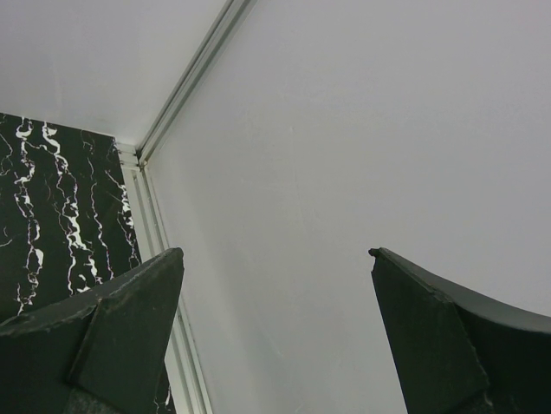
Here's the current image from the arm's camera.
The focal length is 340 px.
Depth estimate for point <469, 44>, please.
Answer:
Around 33.0 cm.
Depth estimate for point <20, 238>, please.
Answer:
Around 48.9 cm.
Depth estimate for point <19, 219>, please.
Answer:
Around 50.3 cm.
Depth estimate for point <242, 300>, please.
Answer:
Around 53.4 cm.
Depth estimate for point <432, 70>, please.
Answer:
Around 35.2 cm.
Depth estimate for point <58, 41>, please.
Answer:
Around 52.5 cm.
